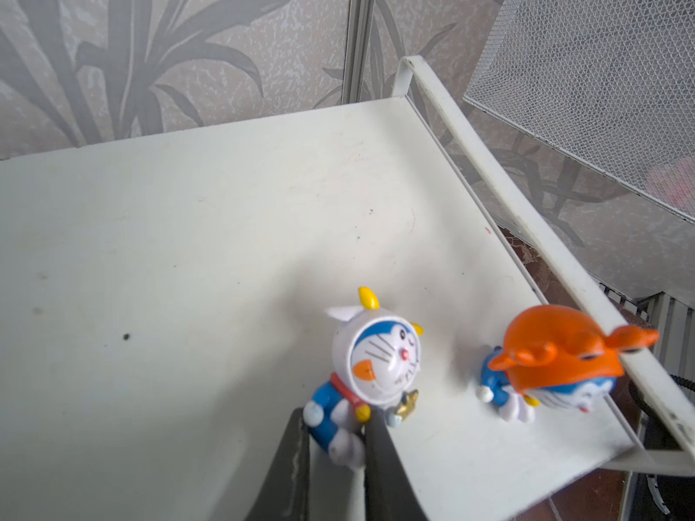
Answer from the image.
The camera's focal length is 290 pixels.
From the camera's viewpoint, the farther of the orange-hooded figurine at (557, 361) and the white side rail at (511, 198) is the white side rail.
The surface at (253, 341) sits 111 millimetres from the camera.
Of the two, the surface at (577, 453) and the surface at (461, 224), the one nearest the camera is the surface at (577, 453).
